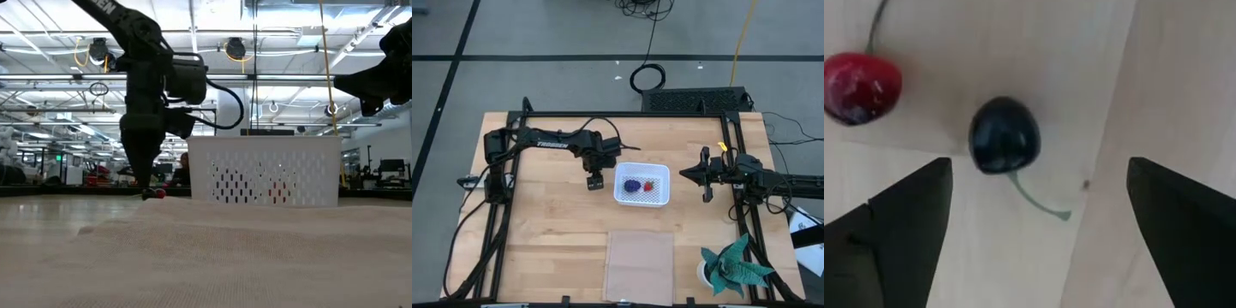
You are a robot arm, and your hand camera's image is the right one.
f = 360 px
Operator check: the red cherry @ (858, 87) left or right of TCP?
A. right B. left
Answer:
B.
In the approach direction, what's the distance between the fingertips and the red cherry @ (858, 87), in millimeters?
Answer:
5 mm
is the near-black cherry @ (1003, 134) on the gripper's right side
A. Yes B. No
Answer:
B.
